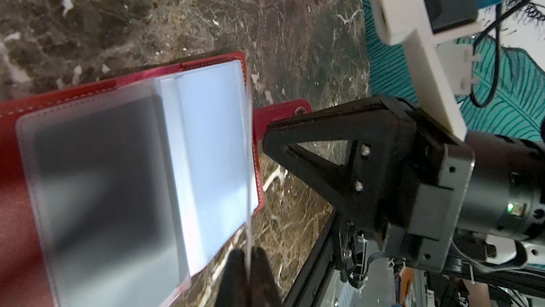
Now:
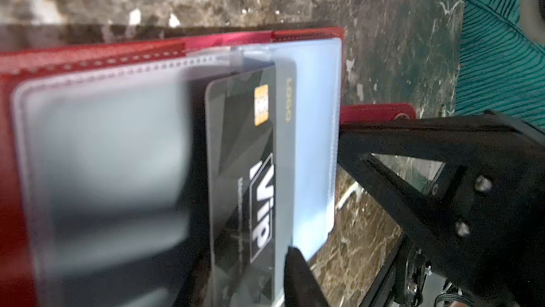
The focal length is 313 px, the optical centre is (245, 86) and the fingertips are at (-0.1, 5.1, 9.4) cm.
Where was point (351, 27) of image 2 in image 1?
[251, 49]
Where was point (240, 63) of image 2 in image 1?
[158, 89]
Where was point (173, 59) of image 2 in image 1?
[109, 92]
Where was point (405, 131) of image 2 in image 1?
[312, 122]
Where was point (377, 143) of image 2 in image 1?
[292, 135]
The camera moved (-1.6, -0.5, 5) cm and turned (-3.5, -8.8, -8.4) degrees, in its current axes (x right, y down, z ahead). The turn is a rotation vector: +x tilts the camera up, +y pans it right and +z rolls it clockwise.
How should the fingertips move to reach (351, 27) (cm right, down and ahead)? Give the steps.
In image 1: (251, 49)
Lens distortion: small
Corrected for the turn = (251, 49) rotated by (3.5, 8.8, 8.4) degrees = (307, 34)
Disparity in x = 307 - 351 = -44 px
Pixels from centre = 307 - 245 = 62 px
Depth = (focal length · move right - pixels from centre · move ahead) / disparity = (313 · (-1.6) - 62 · 5) / (-44) = (-500.8 - 310) / (-44) = -810.8 / (-44) = 18.4 cm
Right of the camera ≈ 6.2 cm
Down from the camera ≈ -3.2 cm
From the fingertips = (right, down, depth) - fingertips = (6.2, -3.2, 18.4) - (-0.1, 5.1, 9.4) = (6.3, -8.3, 9.0) cm
If I closed now, would that point be between the fingertips? no
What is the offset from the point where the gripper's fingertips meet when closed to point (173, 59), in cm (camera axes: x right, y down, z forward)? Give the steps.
In image 1: (109, 92)
Lens distortion: small
Corrected for the turn = (109, 92) rotated by (3.5, 8.8, 8.4) degrees = (164, 58)
Disparity in x = 164 - 173 = -9 px, too small to triangulate
Estimated depth ≈ 7.6 cm
Right of the camera = (x - centre x) · depth / focal length = (173 - 245) · 7.6 / 313 = -1.7 cm
Down from the camera = (y - centre y) · depth / focal length = (59 - 86) · 7.6 / 313 = -0.7 cm
From the fingertips = (right, down, depth) - fingertips = (-1.7, -0.7, 7.6) - (-0.1, 5.1, 9.4) = (-1.6, -5.8, -1.8) cm
If I closed now, would that point be between the fingertips? no
